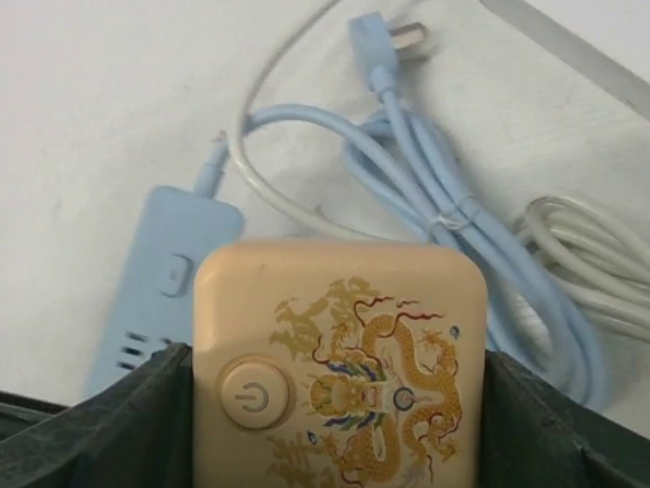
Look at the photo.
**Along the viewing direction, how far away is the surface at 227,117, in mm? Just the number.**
409

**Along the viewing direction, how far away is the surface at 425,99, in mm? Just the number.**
332

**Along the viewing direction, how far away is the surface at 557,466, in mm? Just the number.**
85

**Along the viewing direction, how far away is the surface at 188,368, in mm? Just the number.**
133

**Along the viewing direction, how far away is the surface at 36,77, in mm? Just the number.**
542

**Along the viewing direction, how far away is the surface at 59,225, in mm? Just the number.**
488

